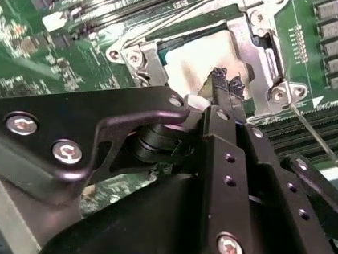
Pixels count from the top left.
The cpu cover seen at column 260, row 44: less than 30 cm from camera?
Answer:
Yes
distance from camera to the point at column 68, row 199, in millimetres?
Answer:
Maybe 74 mm.
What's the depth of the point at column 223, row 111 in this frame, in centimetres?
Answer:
Depth: 12.3 cm.
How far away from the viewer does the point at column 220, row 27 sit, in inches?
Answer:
The depth is 6.3 in.
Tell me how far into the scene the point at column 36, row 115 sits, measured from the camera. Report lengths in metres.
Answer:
Somewhere near 0.079 m.
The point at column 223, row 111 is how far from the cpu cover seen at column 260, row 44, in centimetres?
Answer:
approx 6.4 cm
